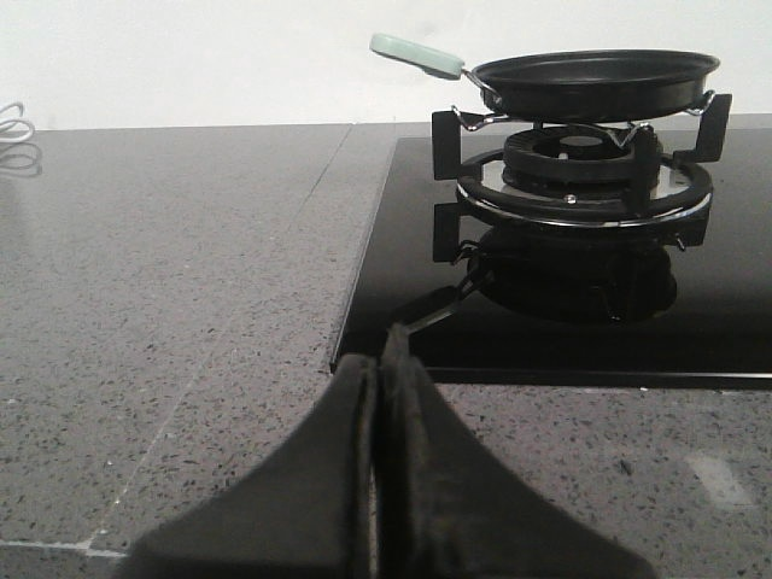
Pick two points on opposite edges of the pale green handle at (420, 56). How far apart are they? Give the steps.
True size ≈ 6.4 cm
Endpoints: (371, 39), (463, 72)
Size in the image = √((463 − 371)² + (72 − 39)²) = 98 px
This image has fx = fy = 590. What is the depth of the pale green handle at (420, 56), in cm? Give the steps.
Depth = focal length × true size ÷ size in the image = 590 × 6.4 ÷ 98 = 38.5 cm
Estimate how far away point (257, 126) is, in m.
0.726
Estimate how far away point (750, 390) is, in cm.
23.2
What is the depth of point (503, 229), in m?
0.384
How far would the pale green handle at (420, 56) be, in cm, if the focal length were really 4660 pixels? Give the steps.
Depth = focal length × true size ÷ size in the image = 4660 × 6.4 ÷ 98 = 304.3 cm
